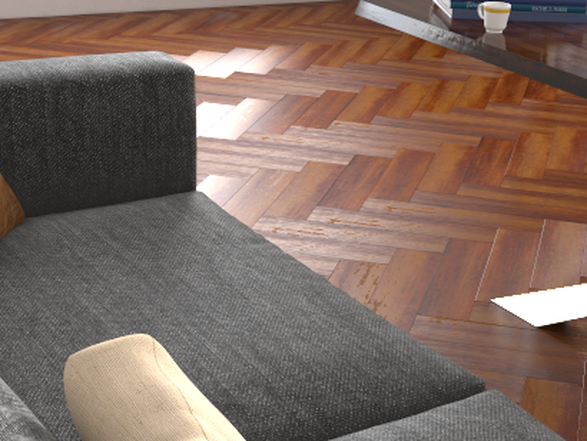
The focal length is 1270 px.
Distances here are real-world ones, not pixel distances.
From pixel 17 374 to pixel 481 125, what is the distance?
3149 mm

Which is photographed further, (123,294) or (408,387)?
(123,294)

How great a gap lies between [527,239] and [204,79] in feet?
6.79

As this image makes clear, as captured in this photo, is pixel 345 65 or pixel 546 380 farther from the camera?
pixel 345 65

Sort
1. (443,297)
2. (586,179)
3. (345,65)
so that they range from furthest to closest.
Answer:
(345,65) → (586,179) → (443,297)

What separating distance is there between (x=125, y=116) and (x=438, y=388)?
3.64 ft

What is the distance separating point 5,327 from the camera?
224 cm

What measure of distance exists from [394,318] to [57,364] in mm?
1277

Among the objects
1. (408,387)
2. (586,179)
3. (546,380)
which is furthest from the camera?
(586,179)

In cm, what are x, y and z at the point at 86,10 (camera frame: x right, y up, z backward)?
(-102, 105, -653)

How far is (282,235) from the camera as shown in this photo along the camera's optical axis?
147 inches

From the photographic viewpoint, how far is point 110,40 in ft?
19.7

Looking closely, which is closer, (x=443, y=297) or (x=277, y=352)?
(x=277, y=352)

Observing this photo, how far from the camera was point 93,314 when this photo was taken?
7.48 feet

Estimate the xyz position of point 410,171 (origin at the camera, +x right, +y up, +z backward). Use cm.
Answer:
(40, 17, -436)

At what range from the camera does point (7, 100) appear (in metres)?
2.73

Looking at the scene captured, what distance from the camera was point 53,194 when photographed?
2.85 meters

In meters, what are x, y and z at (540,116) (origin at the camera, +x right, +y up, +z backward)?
(1.00, 0.42, -5.10)

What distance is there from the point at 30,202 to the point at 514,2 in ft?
4.02

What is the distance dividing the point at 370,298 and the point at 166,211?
756 millimetres

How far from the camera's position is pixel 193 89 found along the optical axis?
2.95 meters

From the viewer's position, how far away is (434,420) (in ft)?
6.50

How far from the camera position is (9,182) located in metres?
2.79
